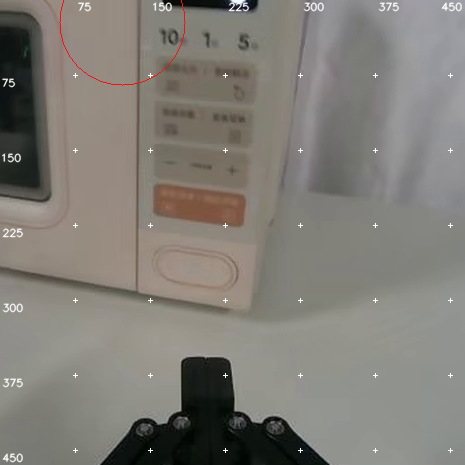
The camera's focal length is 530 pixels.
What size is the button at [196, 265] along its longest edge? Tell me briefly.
Approximately 0.057 metres.
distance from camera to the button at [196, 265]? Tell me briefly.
Somewhere near 0.343 metres.
